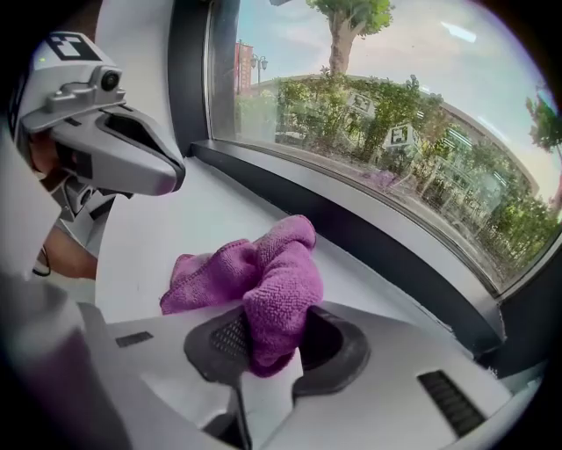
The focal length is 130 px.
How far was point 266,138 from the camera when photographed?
0.277 meters

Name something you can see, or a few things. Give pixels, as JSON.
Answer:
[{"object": "purple microfibre cloth", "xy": [263, 281]}]

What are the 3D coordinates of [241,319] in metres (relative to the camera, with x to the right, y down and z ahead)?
(-0.022, 0.054, 0.068)

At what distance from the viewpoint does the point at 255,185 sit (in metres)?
0.223

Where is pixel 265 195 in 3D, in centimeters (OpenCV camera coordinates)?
(-2.4, -5.5, 21.7)

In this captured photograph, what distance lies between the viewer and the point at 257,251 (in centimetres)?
10.9

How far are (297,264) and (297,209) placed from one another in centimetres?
10.8

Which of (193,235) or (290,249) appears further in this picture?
(193,235)

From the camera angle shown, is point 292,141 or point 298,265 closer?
point 298,265

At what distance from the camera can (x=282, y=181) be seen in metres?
0.176

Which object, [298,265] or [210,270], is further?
[210,270]

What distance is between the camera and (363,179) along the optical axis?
17.3 centimetres

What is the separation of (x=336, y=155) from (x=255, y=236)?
0.180 metres

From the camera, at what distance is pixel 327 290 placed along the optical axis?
0.400 feet

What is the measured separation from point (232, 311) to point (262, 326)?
2.4 centimetres

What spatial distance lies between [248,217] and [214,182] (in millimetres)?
151

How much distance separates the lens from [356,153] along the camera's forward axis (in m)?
0.167

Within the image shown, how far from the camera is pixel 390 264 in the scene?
114 mm
